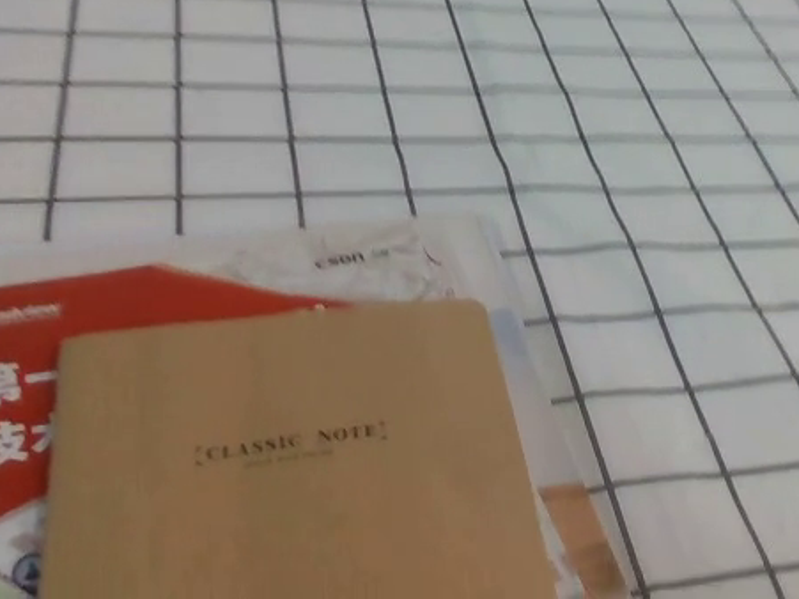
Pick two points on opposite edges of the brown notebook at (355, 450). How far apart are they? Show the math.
Physical size ≈ 14.0 cm
Endpoints: (55, 450), (519, 450)
Apparent size = 519 - 55 = 464 px
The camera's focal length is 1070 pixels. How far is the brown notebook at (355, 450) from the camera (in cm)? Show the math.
Depth = focal length · physical size / apparent size = 1070 · 14.0 / 464 = 32.3 cm
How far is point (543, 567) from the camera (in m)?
0.319
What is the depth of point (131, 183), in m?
0.448
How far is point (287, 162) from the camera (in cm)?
47.8
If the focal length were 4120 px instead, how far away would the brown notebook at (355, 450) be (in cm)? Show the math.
Depth = focal length · physical size / apparent size = 4120 · 14.0 / 464 = 124.3 cm
